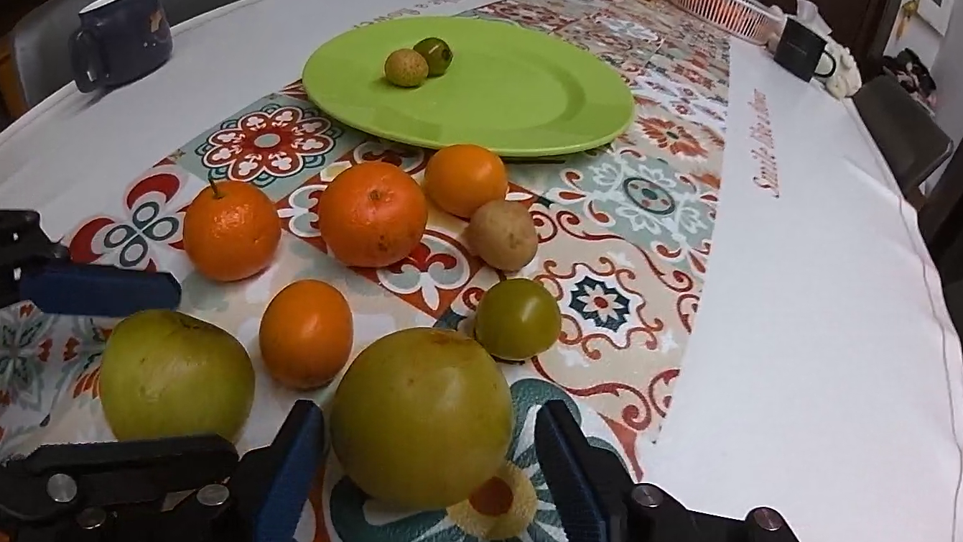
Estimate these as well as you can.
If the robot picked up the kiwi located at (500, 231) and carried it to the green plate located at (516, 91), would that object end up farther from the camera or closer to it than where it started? farther
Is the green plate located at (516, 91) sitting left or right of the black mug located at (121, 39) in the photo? right
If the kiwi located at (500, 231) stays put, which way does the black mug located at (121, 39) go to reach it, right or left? right
